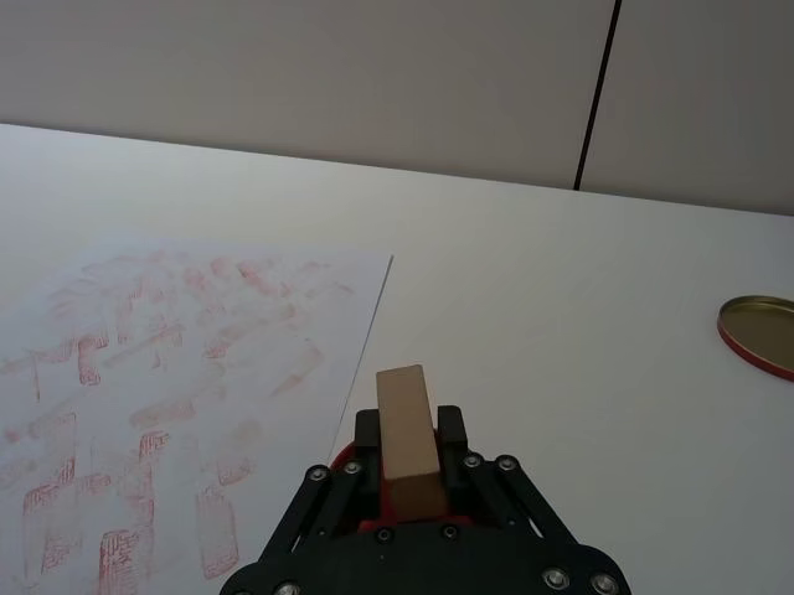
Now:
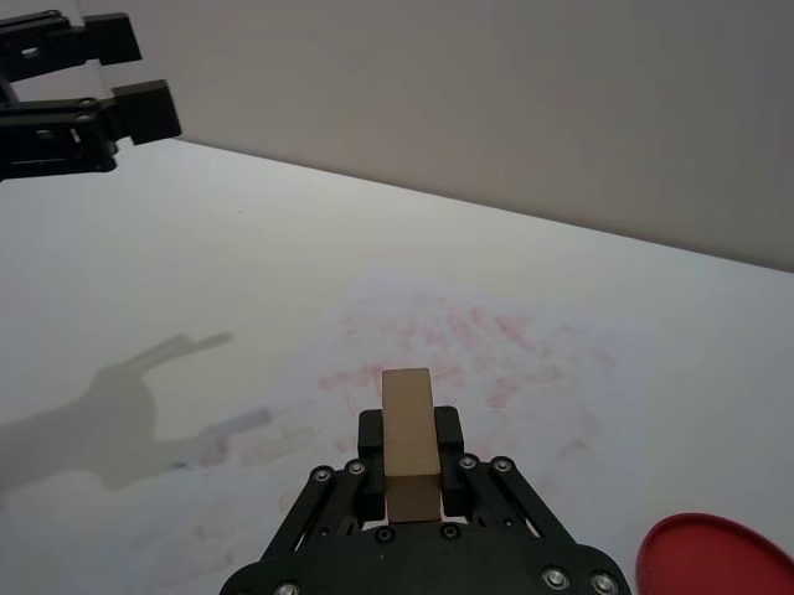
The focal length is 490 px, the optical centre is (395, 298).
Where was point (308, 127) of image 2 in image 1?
[42, 81]
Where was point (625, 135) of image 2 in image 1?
[367, 62]
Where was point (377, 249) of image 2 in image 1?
[119, 211]
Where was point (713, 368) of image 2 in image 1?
[446, 283]
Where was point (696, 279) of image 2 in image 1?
[448, 202]
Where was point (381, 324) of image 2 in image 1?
[103, 290]
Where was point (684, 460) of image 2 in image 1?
hidden
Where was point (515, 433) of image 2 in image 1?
[230, 381]
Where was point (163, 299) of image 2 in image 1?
out of view
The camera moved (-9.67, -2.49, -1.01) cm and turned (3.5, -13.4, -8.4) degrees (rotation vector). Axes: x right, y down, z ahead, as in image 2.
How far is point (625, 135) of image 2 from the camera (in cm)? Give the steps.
Same point in image 1: (367, 62)
Lens distortion: small
Corrected for the turn = (367, 62) rotated by (-3.5, 13.4, 8.4) degrees = (514, 100)
Parallax in x = 514 - 625 = -111 px
Pixels from centre = 514 - 395 = 119 px
Depth = (focal length · move right - pixels from centre · move ahead) / parallax = (490 · (-9.67) - 119 · (-1.01)) / (-111) = (-4738.3 - (-120.19)) / (-111) = -4618.11 / (-111) = 41.6 cm
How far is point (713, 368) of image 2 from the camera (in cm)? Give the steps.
Same point in image 1: (446, 283)
Lens distortion: small
Corrected for the turn = (446, 283) rotated by (-3.5, 13.4, 8.4) degrees = (566, 330)
Parallax in x = 566 - 713 = -147 px
Pixels from centre = 566 - 395 = 171 px
Depth = (focal length · move right - pixels from centre · move ahead) / parallax = (490 · (-9.67) - 171 · (-1.01)) / (-147) = (-4738.3 - (-172.71)) / (-147) = -4565.59 / (-147) = 31.1 cm
